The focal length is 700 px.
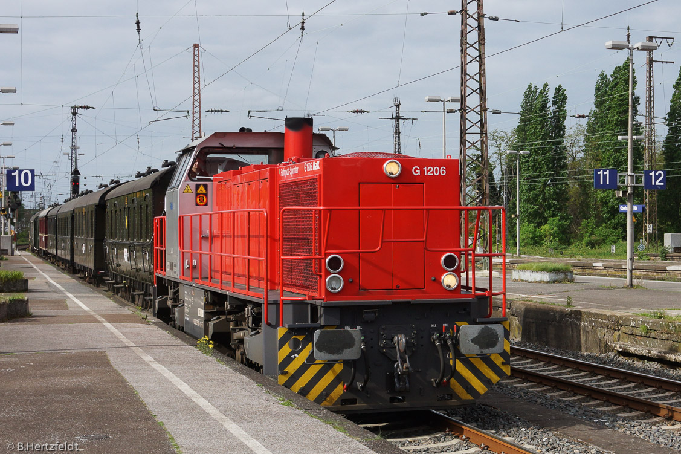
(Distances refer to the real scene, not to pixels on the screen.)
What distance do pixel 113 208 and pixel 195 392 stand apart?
15353 mm

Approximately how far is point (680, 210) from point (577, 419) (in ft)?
172

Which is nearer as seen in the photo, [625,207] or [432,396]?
[432,396]

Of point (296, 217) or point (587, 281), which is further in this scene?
point (587, 281)

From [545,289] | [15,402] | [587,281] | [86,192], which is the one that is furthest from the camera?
[86,192]

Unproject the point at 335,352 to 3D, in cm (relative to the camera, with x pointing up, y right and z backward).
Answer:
(-120, -5, -673)

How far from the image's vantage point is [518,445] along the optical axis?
6.65m

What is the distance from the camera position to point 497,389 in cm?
969

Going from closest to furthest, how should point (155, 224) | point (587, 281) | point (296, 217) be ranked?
point (296, 217) → point (155, 224) → point (587, 281)

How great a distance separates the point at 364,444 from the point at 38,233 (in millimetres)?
52786

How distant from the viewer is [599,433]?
7.58 meters

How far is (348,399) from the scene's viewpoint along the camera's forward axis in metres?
7.01

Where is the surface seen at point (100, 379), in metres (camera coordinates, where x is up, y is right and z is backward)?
(-1.67, -2.62, -7.66)

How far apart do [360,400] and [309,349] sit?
0.72 meters

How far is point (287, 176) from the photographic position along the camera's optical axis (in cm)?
812

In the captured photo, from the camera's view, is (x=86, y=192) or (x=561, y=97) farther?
(x=561, y=97)

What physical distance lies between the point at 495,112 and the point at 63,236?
2181 cm

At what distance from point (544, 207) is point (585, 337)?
51.4 metres

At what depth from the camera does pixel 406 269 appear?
7.45m

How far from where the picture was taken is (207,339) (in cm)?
989

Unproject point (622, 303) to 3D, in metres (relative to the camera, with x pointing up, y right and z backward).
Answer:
(-1.75, 6.50, -16.17)

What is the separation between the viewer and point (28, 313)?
570 inches

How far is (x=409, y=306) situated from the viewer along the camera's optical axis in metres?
7.16
